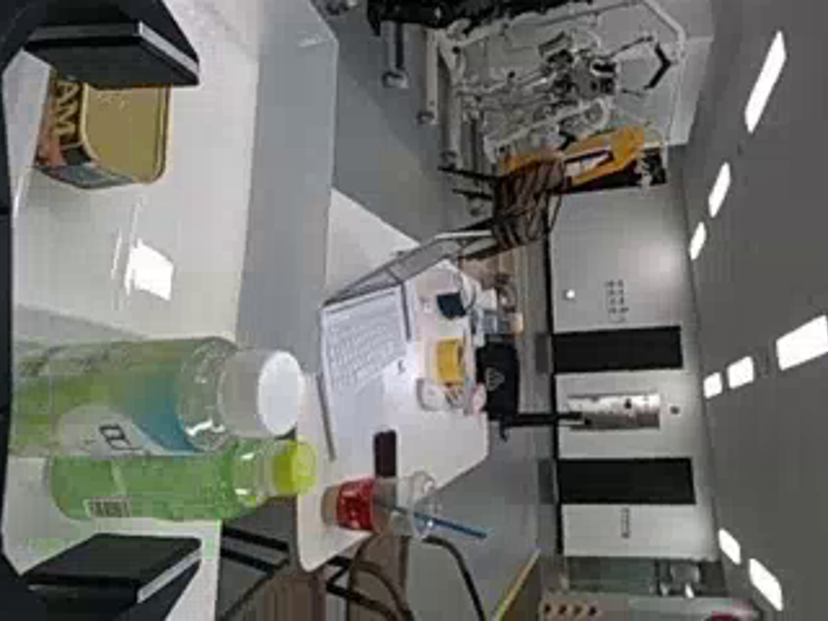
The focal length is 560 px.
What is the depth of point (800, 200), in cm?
446.5
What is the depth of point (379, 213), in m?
3.02
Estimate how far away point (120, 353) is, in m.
0.26
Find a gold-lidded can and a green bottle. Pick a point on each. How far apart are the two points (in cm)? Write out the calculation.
Gold-lidded can: at (104, 125), depth ≈ 31.3 cm
Green bottle: at (213, 485), depth ≈ 31.0 cm
Offset across the image ≈ 21.1 cm
Depth offset = 31.3 - 31.0 = 0.3 cm
Total distance = sqrt(offset across the image^2 + depth offset^2) = sqrt(21.1^2 + 0.3^2) = 21.1 cm
